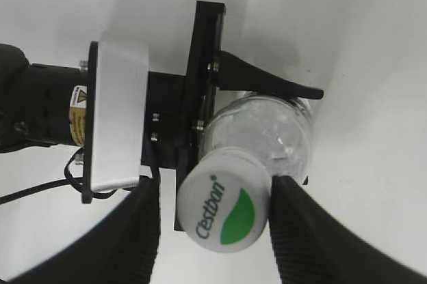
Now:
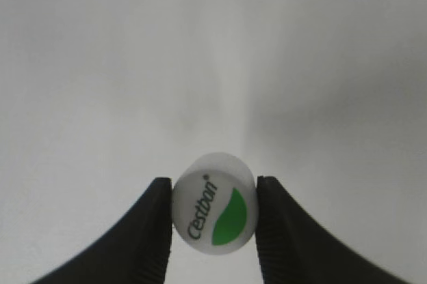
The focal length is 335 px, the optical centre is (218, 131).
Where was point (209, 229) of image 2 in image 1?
moved
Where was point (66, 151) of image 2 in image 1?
out of view
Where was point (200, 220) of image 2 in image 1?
moved
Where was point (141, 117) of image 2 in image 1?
out of view
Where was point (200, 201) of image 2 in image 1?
moved
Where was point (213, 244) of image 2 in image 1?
moved
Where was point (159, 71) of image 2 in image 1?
out of view
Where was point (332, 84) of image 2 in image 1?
out of view
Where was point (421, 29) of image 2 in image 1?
out of view
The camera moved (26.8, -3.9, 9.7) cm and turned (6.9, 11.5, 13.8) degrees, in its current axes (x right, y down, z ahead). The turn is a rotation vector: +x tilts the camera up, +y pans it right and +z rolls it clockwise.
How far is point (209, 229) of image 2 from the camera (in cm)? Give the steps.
In image 1: it moved, so can't triangulate
Depth by eye ≈ 11.0 cm
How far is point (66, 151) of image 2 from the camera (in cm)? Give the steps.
In image 1: out of view, so can't triangulate
Depth by eye ≈ 16.2 cm
